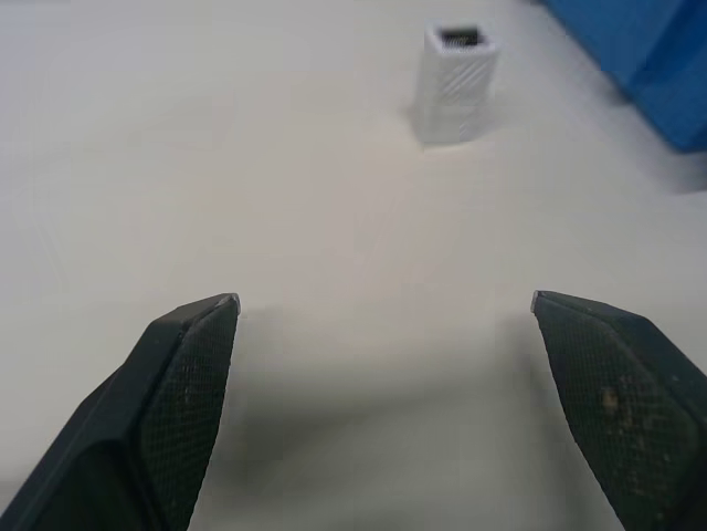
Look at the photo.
[INFO] object width the white coupler at column 453, row 69 (cm): 2.4
